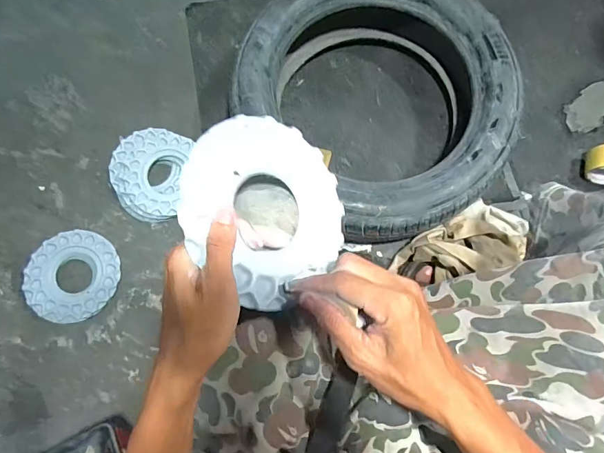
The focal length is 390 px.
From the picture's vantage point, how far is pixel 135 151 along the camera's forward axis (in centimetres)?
79.3

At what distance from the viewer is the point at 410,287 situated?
1.002ft

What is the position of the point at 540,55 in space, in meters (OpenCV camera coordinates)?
(0.538, -0.385, 0.895)

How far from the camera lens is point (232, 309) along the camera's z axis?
0.287 m

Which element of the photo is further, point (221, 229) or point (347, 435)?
point (347, 435)

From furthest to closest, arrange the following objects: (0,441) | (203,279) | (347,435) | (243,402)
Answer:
(0,441) → (347,435) → (243,402) → (203,279)

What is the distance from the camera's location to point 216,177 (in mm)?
320

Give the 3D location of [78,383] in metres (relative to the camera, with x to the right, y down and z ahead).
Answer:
(-0.426, 0.300, 0.745)

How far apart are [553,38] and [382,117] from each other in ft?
1.465

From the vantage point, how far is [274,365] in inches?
13.83

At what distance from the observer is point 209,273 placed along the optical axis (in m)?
0.286

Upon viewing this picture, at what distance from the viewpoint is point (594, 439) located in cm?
32.3

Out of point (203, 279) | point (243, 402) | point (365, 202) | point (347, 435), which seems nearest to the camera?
point (203, 279)

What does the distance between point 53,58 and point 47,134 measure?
0.586 ft

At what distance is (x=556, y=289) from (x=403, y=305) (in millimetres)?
167

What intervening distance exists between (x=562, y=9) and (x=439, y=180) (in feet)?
2.065

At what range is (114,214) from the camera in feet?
2.583

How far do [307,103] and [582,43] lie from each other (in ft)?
2.109

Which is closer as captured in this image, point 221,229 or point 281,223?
point 221,229

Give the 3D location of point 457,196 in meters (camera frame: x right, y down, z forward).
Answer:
(0.252, -0.049, 0.643)

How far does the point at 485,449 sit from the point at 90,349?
713 millimetres

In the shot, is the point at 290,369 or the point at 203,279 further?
the point at 290,369

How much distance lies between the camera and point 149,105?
83.7 cm
